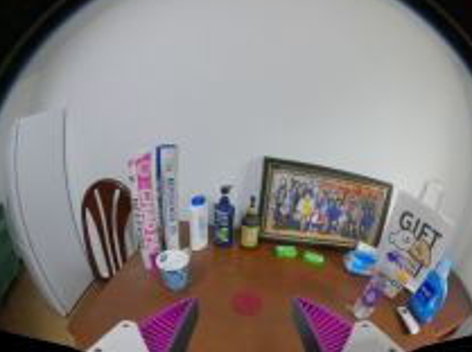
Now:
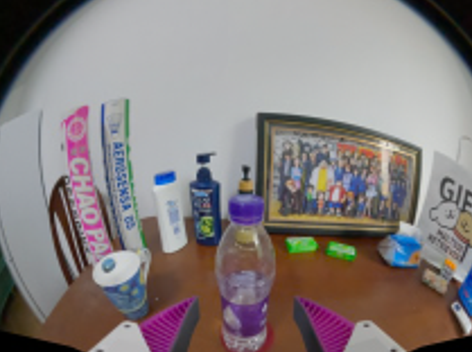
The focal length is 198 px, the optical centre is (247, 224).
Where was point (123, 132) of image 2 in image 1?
[174, 170]
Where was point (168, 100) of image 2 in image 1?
[197, 134]
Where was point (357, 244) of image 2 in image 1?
[326, 254]
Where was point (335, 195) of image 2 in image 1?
[314, 218]
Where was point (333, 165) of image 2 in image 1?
[314, 197]
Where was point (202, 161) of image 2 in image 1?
[224, 192]
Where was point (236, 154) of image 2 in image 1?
[245, 184]
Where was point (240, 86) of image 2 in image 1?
[253, 131]
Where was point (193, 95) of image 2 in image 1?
[217, 134]
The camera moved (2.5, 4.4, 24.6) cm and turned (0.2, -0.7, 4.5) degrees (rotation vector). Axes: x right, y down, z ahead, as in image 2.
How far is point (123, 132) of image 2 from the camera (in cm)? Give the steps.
Match in image 1: (174, 170)
Lens distortion: too large to triangulate
Depth ≈ 30.3 cm
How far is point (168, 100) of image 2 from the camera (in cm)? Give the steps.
Match in image 1: (197, 134)
Lens distortion: too large to triangulate
Depth ≈ 50.0 cm
